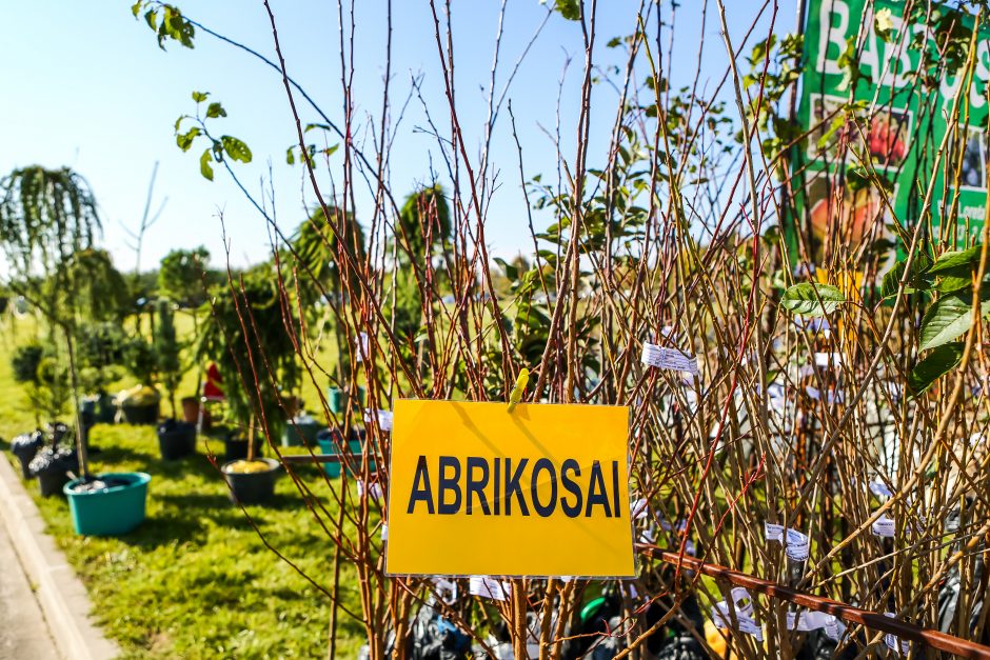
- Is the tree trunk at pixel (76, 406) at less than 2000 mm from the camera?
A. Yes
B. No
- B
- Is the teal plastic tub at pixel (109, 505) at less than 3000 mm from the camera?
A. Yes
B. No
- B
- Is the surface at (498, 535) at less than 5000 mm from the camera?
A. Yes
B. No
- A
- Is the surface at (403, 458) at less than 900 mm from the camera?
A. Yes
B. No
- B
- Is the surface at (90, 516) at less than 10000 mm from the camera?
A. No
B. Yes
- B
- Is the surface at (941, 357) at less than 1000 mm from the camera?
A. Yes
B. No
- B
